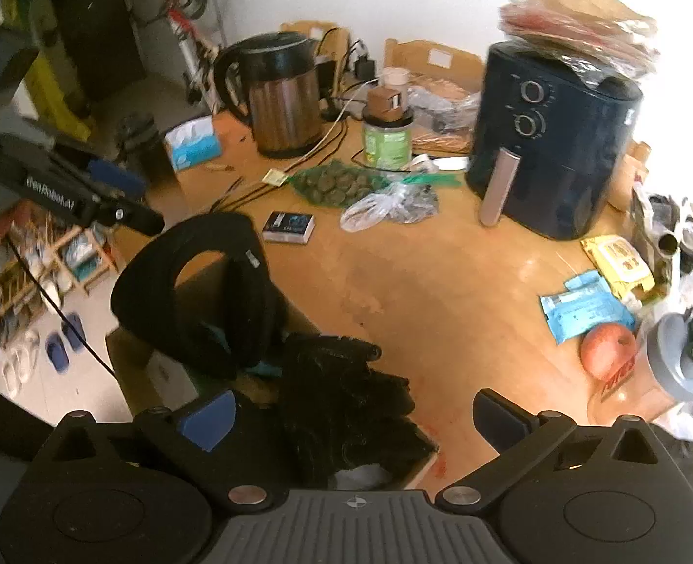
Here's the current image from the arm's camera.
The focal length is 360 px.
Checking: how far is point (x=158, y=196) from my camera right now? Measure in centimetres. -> 57.4
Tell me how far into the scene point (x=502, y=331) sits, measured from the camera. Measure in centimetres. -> 46.2
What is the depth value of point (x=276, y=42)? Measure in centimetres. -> 59.0
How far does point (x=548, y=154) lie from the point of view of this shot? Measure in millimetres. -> 457
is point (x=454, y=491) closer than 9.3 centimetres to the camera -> Yes.
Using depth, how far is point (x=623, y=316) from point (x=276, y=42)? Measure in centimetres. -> 76.5
